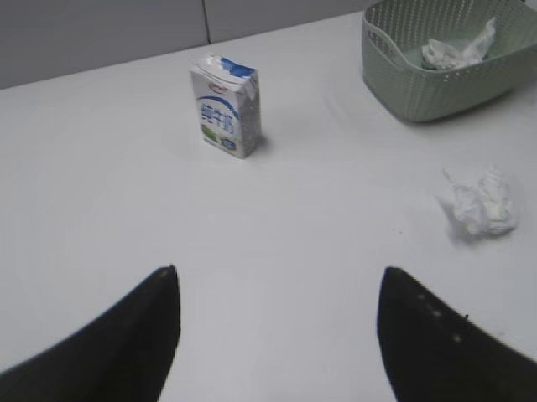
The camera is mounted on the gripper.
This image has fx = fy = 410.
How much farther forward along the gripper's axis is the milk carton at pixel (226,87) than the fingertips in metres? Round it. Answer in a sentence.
The milk carton is 0.31 metres ahead.

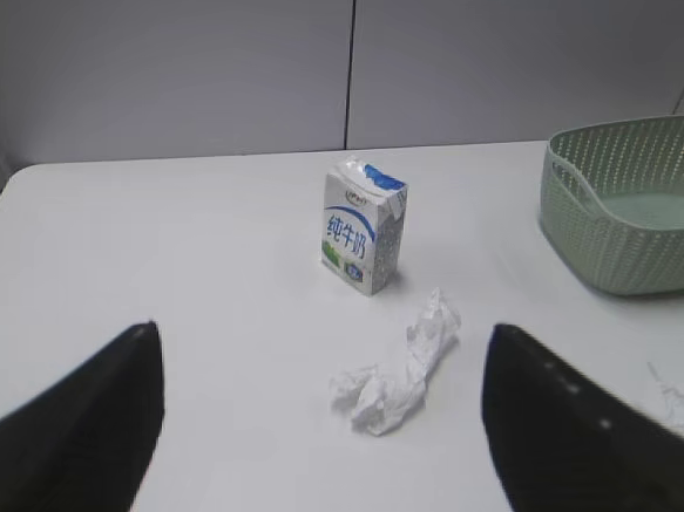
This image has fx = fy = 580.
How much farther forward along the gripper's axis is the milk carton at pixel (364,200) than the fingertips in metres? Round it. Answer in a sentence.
The milk carton is 0.33 metres ahead.

